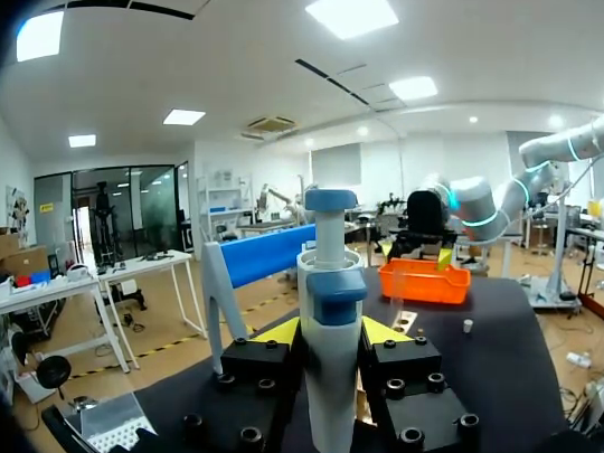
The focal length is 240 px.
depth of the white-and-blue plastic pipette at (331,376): 0.09 m
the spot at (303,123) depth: 4.45 m
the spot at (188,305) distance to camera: 2.49 m
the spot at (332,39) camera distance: 1.73 m
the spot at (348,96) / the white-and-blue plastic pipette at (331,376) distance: 3.75 m
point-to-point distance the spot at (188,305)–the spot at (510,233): 3.38 m
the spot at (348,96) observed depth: 3.17 m
